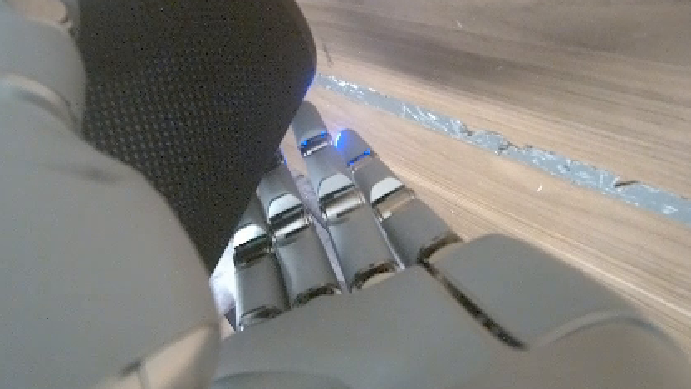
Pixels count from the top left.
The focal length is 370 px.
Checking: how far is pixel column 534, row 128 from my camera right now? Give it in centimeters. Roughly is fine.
Approx. 21 cm.
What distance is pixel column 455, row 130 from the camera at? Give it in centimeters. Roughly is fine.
Approx. 25 cm.
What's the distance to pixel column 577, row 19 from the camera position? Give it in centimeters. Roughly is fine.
Approx. 15 cm.
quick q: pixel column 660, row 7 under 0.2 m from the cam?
Yes.
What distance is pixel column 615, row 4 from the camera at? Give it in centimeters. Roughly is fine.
Approx. 14 cm.
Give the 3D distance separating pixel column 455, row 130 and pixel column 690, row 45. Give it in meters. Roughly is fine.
Approx. 0.12 m.
